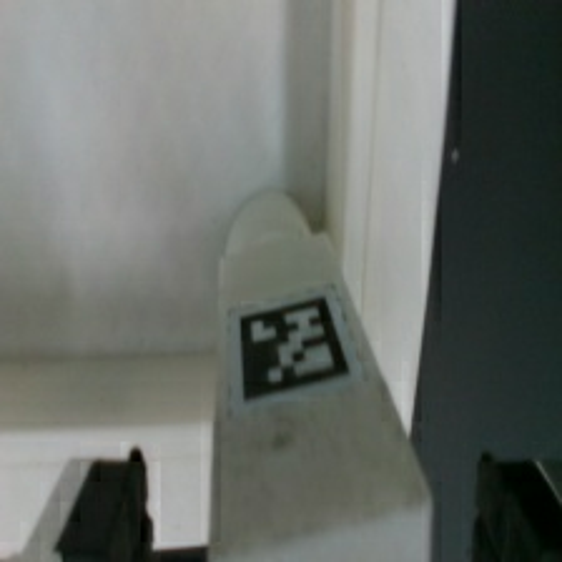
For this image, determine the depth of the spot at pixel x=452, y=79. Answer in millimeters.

Estimated at 136 mm.

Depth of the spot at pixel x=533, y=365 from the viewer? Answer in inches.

6.7 in, roughly.

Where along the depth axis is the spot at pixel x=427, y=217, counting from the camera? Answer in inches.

Maybe 4.4 in.

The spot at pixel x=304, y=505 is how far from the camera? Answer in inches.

The depth is 2.2 in.

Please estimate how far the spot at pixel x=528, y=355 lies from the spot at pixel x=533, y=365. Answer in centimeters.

Looks like 0.4 cm.

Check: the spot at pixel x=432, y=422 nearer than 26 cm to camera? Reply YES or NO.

YES

